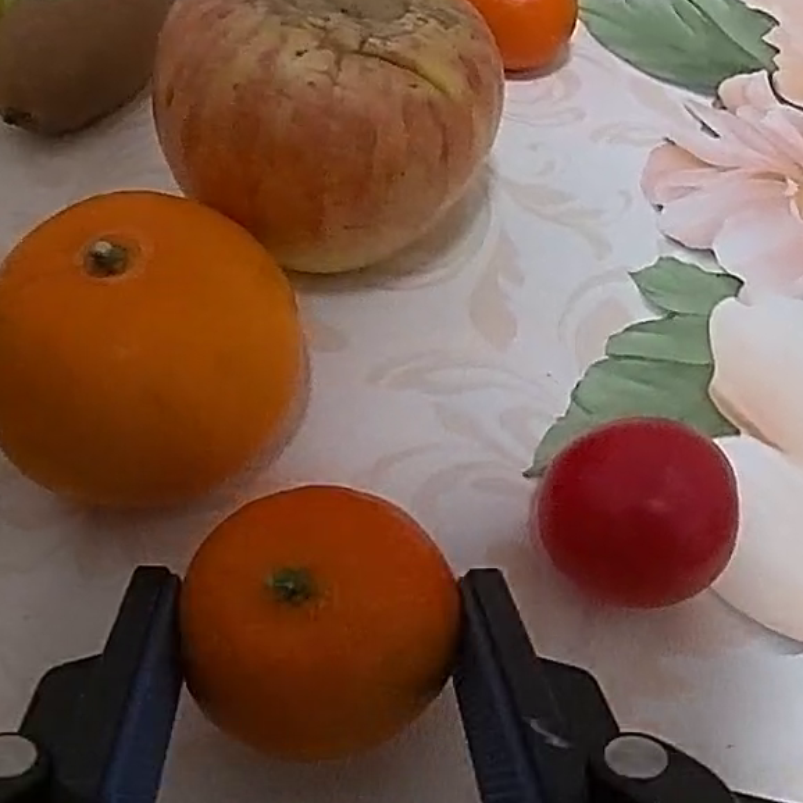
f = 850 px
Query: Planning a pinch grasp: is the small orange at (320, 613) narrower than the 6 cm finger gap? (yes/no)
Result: yes
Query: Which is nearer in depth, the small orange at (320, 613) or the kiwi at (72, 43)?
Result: small orange
